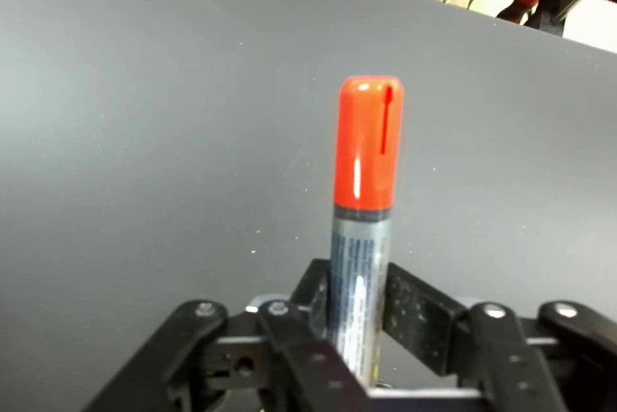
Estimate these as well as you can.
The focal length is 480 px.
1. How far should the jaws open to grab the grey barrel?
My estimate is 1.7 centimetres.
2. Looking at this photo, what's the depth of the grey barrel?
Close to 14.7 centimetres.
